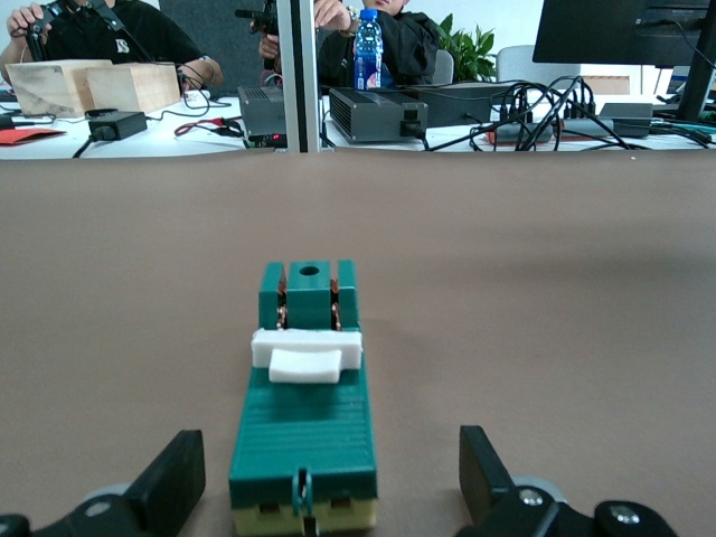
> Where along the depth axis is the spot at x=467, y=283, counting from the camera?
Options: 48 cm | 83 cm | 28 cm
28 cm
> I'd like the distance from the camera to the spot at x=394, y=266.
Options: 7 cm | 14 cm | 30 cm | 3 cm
30 cm
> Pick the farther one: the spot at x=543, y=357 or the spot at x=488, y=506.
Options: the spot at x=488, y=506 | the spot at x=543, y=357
the spot at x=543, y=357
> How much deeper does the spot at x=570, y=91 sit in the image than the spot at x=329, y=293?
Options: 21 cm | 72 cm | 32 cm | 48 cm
48 cm
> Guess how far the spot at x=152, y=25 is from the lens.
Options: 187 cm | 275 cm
187 cm
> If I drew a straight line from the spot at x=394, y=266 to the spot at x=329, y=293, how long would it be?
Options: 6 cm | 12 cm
12 cm
